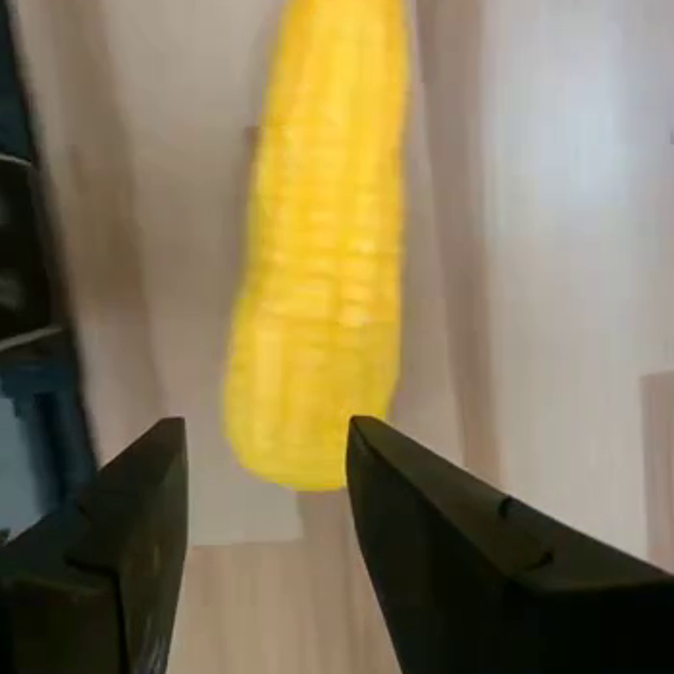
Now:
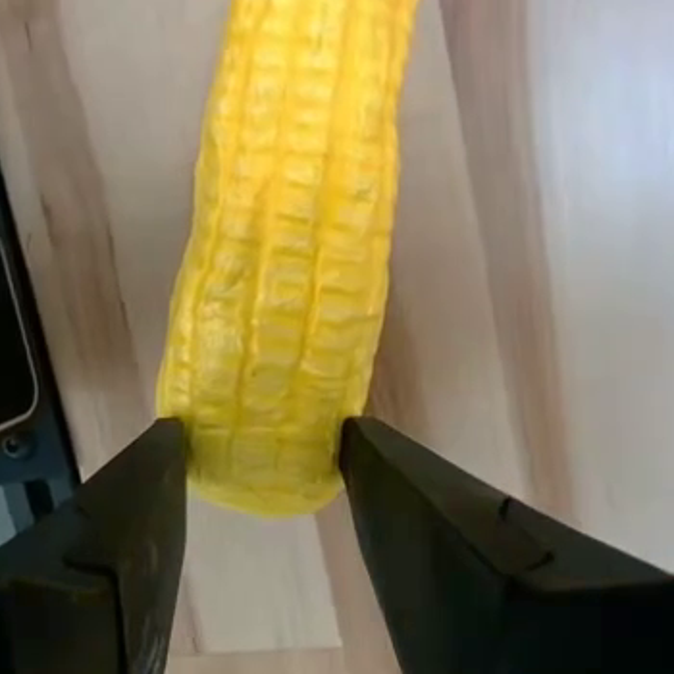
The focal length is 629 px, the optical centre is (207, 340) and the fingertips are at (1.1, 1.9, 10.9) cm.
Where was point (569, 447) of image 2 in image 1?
[493, 390]
